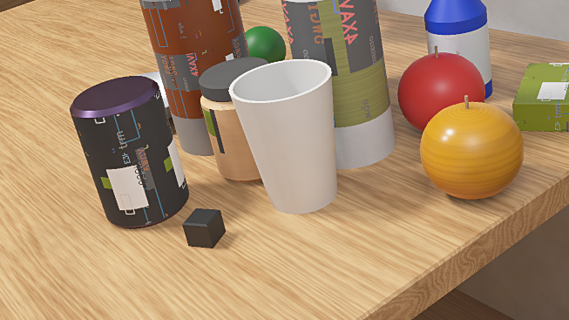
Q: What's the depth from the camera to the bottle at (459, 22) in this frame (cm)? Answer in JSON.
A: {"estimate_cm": 67.4}
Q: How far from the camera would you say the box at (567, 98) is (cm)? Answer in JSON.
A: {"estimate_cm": 62.9}
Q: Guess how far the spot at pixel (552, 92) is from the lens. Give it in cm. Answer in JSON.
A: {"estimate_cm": 64.3}
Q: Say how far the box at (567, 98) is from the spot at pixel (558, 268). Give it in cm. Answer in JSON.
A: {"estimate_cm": 82.3}
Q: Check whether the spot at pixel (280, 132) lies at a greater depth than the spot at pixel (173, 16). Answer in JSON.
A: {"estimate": false}
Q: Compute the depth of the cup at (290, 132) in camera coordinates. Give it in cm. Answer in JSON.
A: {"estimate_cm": 55.7}
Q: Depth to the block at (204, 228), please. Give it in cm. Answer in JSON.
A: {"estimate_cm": 57.2}
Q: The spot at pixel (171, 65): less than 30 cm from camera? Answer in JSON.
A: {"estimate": false}
